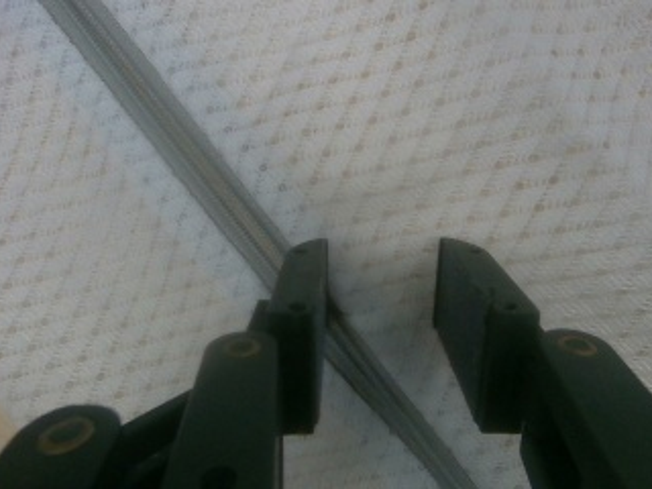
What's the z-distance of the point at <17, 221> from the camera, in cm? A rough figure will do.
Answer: That's 13cm.
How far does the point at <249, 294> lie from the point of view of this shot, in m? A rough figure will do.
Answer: About 0.12m.
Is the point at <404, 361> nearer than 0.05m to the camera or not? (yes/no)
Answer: no
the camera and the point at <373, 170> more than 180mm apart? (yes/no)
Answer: no
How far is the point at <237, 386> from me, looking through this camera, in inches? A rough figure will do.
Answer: About 2in.
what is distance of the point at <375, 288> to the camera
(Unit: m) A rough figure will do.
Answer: 0.12m or so.
